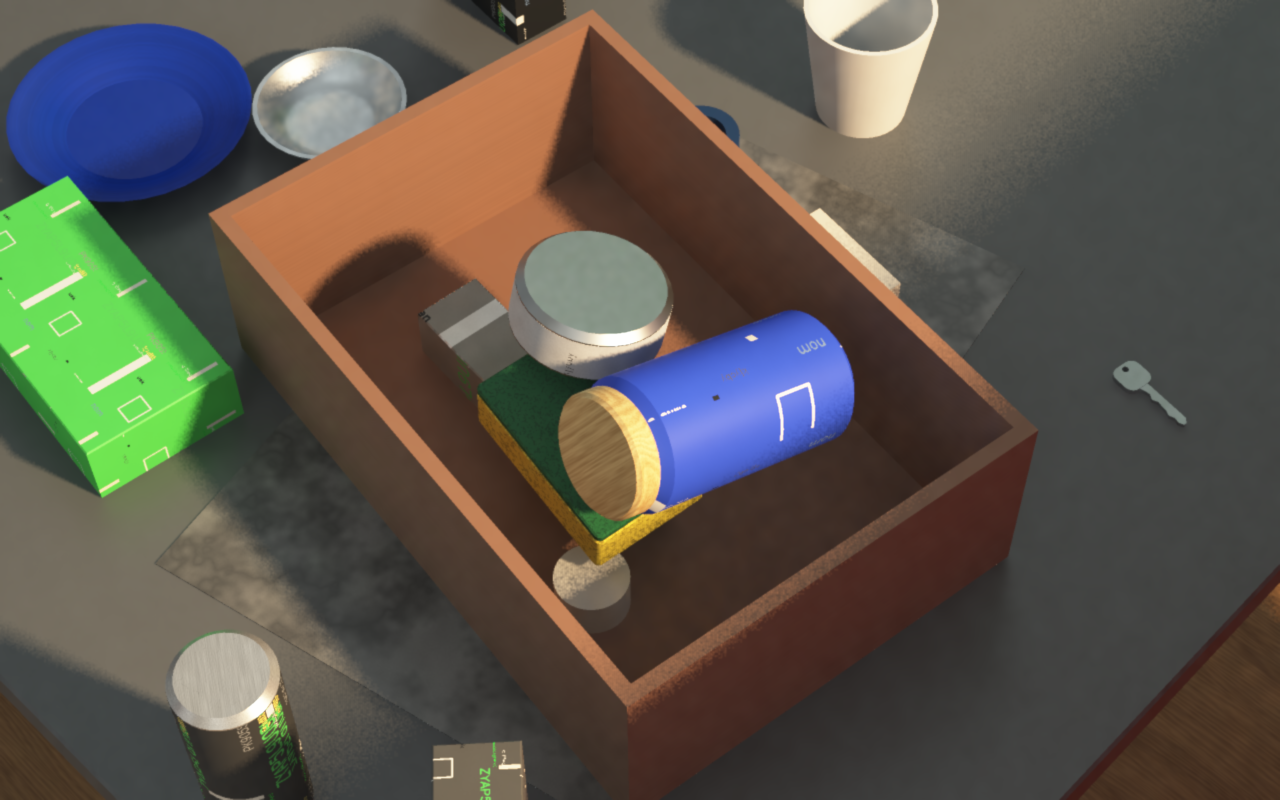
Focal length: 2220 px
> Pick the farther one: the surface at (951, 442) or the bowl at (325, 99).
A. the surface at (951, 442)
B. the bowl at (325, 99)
B. the bowl at (325, 99)
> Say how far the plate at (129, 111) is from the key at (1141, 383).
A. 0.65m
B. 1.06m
A. 0.65m
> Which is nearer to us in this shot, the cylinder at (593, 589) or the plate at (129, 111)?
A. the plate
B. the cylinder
B. the cylinder
